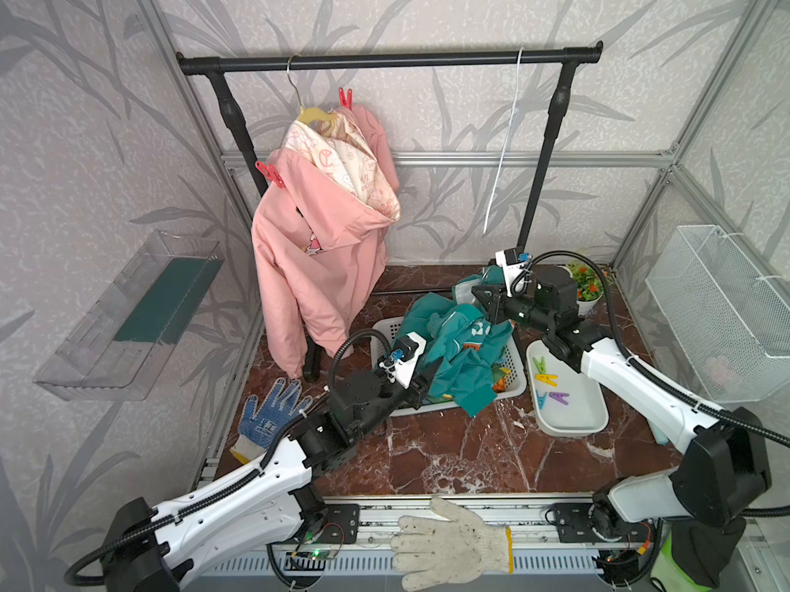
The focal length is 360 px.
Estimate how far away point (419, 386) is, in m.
0.630
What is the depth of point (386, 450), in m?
0.850
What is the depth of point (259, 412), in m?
0.904
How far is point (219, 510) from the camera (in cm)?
44.8
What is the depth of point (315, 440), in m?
0.541
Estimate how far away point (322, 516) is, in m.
0.671
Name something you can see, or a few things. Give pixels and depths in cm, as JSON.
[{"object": "rainbow striped jacket", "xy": [499, 373], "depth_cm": 88.0}, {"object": "yellow clothespin", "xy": [541, 377], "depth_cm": 95.1}, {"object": "green clothespin", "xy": [541, 370], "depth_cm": 96.7}]
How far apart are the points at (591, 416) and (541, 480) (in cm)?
21.2
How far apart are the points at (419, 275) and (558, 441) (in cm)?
64.0
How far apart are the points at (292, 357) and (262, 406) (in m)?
0.258
